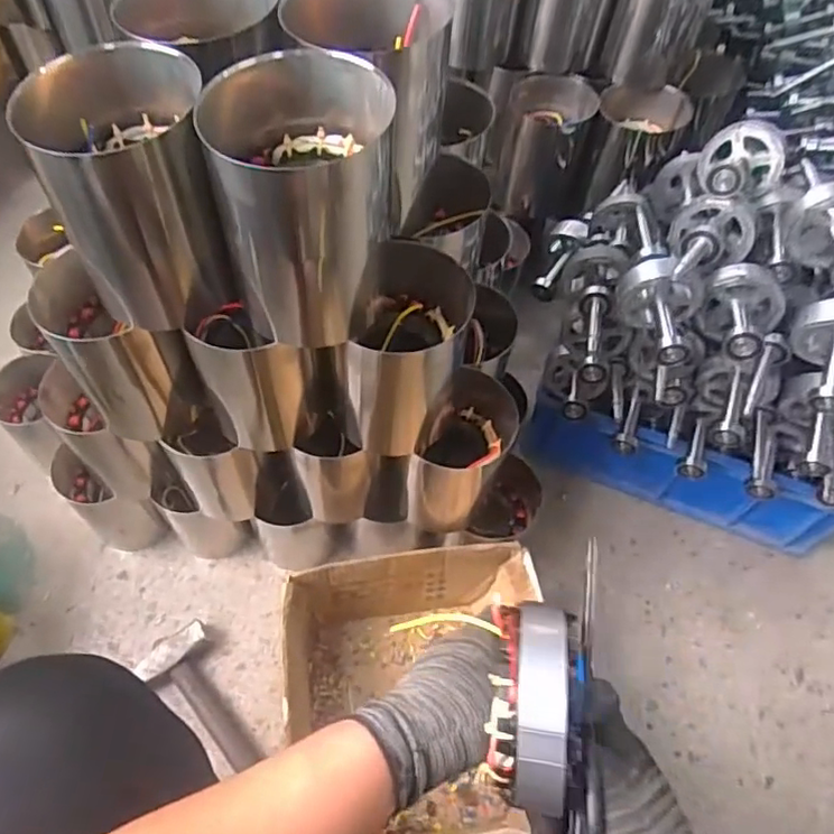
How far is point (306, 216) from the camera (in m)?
0.419
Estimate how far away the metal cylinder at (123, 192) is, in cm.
48.7
